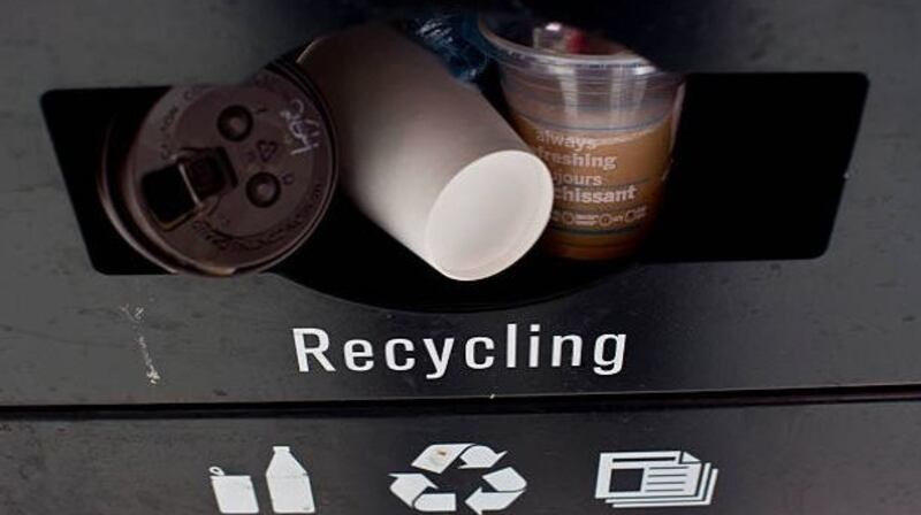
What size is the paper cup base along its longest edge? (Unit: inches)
About 2.5 inches.
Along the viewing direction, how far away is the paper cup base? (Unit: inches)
About 28.0 inches.
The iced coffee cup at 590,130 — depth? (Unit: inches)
About 27.9 inches.
